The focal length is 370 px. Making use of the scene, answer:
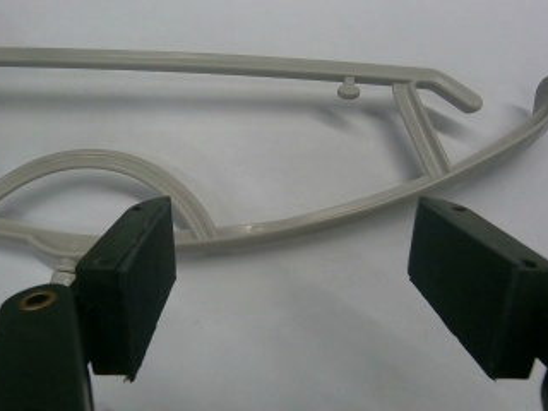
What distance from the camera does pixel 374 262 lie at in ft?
0.530

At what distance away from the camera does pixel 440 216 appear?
89mm

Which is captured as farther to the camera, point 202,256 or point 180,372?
point 202,256

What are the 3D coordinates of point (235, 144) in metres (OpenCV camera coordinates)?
(-0.020, -0.031, 0.190)

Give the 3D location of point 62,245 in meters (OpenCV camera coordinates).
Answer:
(-0.095, 0.018, 0.163)

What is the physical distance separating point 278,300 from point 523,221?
11.3 cm

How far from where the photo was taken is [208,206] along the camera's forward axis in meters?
0.176

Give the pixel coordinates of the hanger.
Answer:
(264, 230)

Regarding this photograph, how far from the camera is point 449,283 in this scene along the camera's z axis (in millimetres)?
87

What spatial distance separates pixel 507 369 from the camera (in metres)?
0.074

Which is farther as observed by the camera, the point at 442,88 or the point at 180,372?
the point at 442,88

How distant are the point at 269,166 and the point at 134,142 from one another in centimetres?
7.4

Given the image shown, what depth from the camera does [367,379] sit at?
0.142 meters

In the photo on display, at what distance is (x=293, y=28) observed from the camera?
22.6cm

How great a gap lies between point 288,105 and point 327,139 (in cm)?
3.0

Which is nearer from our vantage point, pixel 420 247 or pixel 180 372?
pixel 420 247

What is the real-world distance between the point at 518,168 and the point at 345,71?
0.096 metres

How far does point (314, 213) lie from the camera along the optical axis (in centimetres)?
16.9
